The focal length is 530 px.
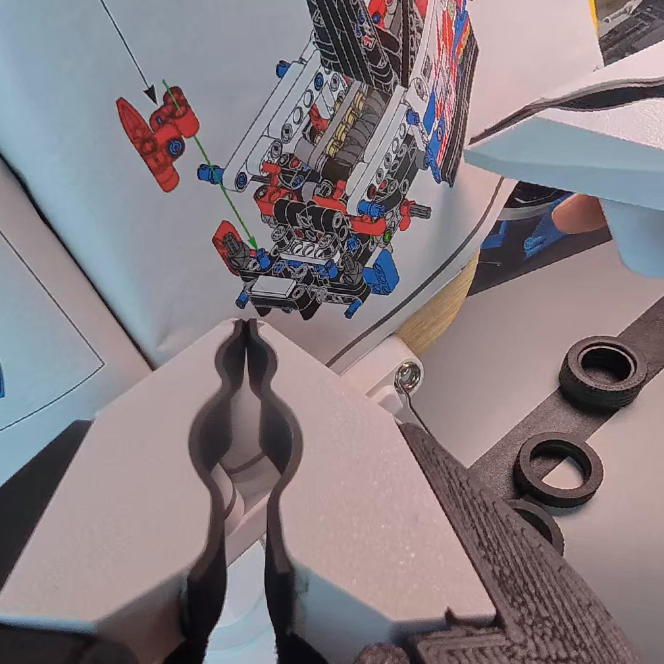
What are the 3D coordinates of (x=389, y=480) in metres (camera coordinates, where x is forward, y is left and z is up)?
(0.085, -0.008, -0.024)

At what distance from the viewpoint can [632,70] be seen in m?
0.17

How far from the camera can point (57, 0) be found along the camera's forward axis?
4.10 inches

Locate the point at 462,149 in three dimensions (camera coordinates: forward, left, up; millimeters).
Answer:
(192, -41, 59)

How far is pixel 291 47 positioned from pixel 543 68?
12.1 cm

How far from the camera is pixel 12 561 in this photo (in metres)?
0.06

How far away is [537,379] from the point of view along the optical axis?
1.228 feet

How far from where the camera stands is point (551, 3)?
0.23m

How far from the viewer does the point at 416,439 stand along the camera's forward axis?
0.10 metres

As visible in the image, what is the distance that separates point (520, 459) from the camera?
1.056 feet

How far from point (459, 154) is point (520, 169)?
0.02 m

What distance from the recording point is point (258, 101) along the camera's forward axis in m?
0.14

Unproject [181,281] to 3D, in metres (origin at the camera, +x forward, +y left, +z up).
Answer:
(0.133, 0.040, 0.013)

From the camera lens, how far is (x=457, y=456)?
34.4 cm
